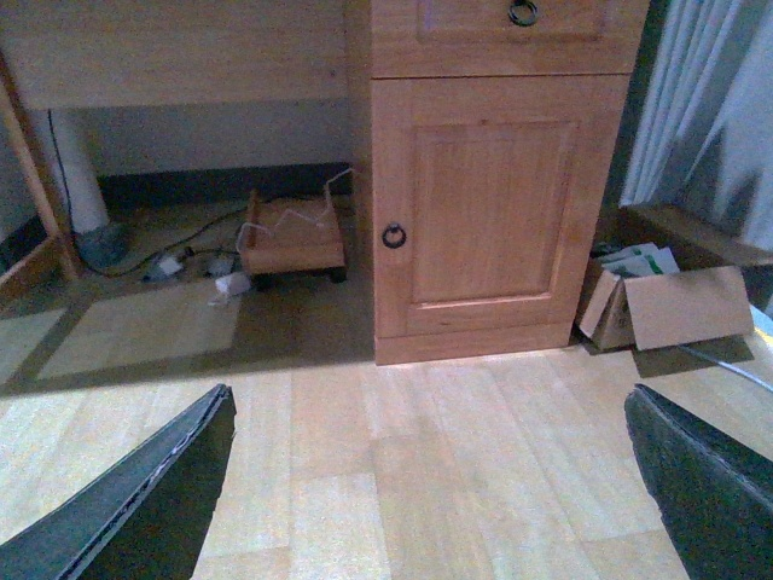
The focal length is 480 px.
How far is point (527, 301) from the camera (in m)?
0.906
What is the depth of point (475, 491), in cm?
70.5
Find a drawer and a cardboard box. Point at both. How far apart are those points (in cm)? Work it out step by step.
Drawer: pixel (423, 36), depth ≈ 67.3 cm
Cardboard box: pixel (612, 323), depth ≈ 90.3 cm
Offset in the image plane ≈ 56.0 cm
Depth offset = 90.3 - 67.3 = 23.0 cm
Straight-line distance = sqrt(offset in the image plane^2 + depth offset^2) = sqrt(56.0^2 + 23.0^2) = 60.5 cm
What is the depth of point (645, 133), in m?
1.052
